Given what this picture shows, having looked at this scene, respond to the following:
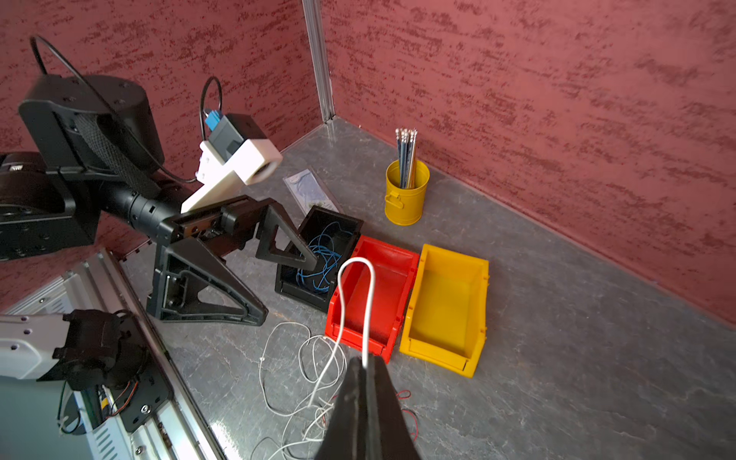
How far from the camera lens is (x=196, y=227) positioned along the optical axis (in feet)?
0.716

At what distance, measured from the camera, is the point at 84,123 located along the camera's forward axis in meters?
0.188

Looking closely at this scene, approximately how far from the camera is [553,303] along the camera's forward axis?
1.648ft

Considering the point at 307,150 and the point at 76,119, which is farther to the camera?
the point at 307,150

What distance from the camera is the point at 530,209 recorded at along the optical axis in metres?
0.630

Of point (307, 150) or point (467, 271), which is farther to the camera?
point (307, 150)

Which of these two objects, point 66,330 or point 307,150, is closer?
point 66,330

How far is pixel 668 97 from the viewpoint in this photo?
1.228ft

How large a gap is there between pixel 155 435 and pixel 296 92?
81.5cm

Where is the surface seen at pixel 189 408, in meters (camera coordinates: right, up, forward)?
(-0.289, -0.285, 0.429)

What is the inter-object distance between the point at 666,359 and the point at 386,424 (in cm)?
65.6

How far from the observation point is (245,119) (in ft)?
0.704

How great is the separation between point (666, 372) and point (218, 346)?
778 mm

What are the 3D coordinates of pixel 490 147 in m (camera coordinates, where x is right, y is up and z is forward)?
(0.300, 0.169, 0.608)

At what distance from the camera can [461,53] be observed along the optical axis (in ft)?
1.728

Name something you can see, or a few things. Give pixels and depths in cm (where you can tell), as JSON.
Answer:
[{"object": "blue cables", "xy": [322, 259]}, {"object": "white cable", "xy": [355, 259]}, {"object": "yellow bin", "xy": [446, 302], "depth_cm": 50.9}, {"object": "black bin", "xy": [302, 297], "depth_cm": 49.5}, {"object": "red bin", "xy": [393, 279], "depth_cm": 54.1}]

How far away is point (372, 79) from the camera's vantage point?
0.728m

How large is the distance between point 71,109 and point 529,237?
0.717 metres
